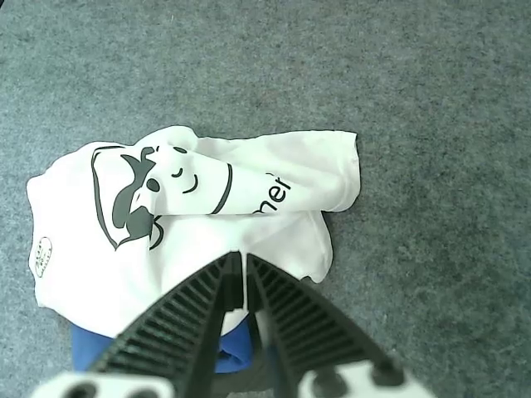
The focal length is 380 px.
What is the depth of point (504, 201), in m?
0.297
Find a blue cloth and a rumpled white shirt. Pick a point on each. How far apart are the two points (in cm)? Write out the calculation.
Blue cloth: pixel (87, 342), depth ≈ 28.3 cm
Rumpled white shirt: pixel (192, 208), depth ≈ 25.4 cm
Offset in the image plane ≈ 13.0 cm
Depth offset = 28.3 - 25.4 = 2.9 cm
Total distance = √(offset in the image plane² + depth offset²) = √(13.0² + 2.9²) = 13.3 cm
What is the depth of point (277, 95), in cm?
33.5
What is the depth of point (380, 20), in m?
0.339
